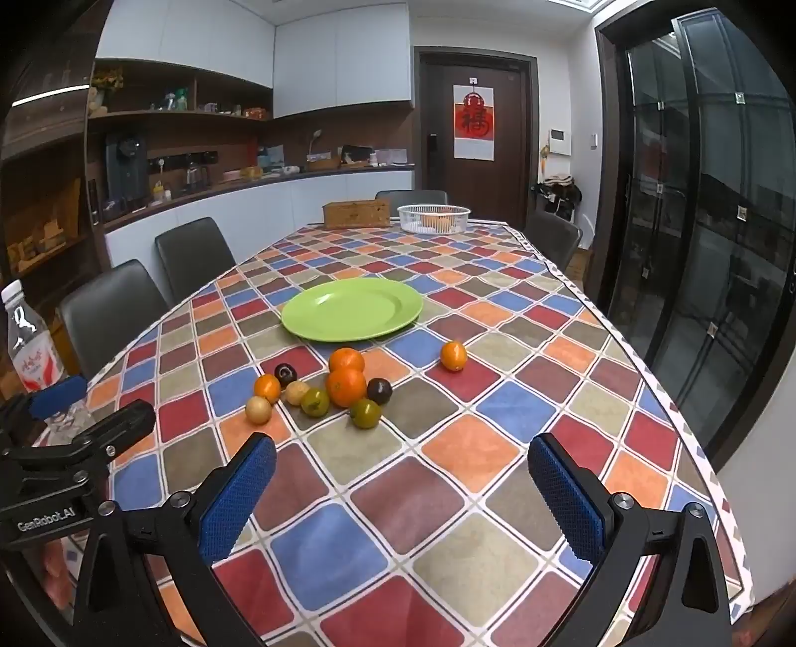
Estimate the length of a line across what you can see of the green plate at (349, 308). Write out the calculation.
Actual size ≈ 22.0 cm
Edges: (281, 319), (421, 300)
Size in pixels = √((421 - 281)² + (319 - 300)²) = 141 px
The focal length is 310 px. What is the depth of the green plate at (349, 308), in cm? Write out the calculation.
Depth = focal length × actual size / size in pixels = 310 × 22.0 / 141 = 48.4 cm
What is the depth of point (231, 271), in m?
0.743
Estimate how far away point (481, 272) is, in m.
0.657
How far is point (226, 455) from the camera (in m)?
0.247
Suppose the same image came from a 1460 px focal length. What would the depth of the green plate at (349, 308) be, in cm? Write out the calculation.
Depth = focal length × actual size / size in pixels = 1460 × 22.0 / 141 = 227.8 cm
